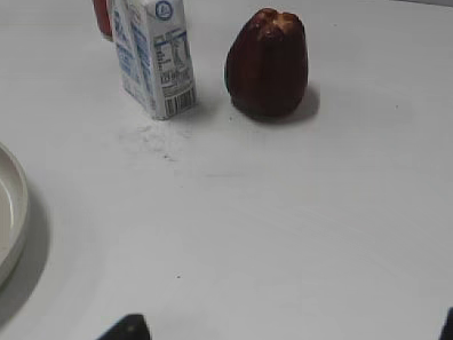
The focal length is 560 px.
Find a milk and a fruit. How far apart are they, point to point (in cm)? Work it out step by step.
Milk: at (155, 49), depth: about 45.0 cm
Fruit: at (265, 63), depth: about 46.1 cm
Offset across the image: about 8.8 cm
Depth offset = 46.1 - 45.0 = 1.1 cm
Distance = sqrt(offset across the image^2 + depth offset^2) = sqrt(8.8^2 + 1.1^2) = 8.9 cm
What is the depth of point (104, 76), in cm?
55.3
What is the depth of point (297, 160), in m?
0.475
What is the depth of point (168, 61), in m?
0.466
